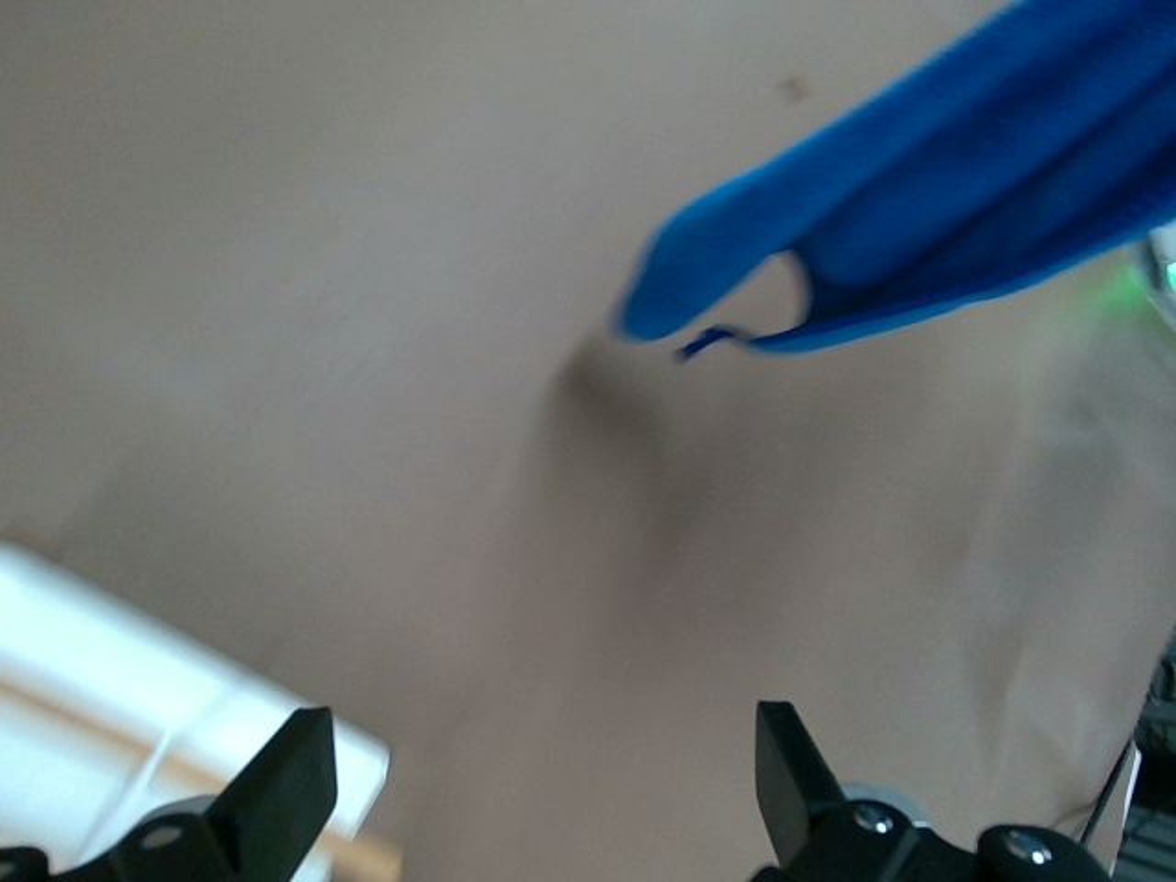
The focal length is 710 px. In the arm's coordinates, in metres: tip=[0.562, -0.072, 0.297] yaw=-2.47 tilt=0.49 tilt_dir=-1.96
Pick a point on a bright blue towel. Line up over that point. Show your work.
Bright blue towel: pixel (1018, 157)
Spot straight below the gripper: (373, 617)
Offset right in the image: about 0.244 m
Offset up in the image: about 0.212 m
Image right, in the arm's axes = (cos(yaw), sin(yaw)) = (cos(-2.47), sin(-2.47)) = (-0.783, -0.622)
Image up, in the arm's axes = (-sin(yaw), cos(yaw)) = (0.622, -0.783)
Move = offset right * image right + offset up * image up = 0.244 * (-0.783, -0.622) + 0.212 * (0.622, -0.783) = (-0.059, -0.318) m
Goal = tip + move = (0.562, -0.072) + (-0.059, -0.318) = (0.503, -0.390) m
Length of the move = sqrt((-0.059)^2 + (-0.318)^2) = 0.323 m
Lined up before the move (within 0.02 m)? 0.323 >= 0.02, so no
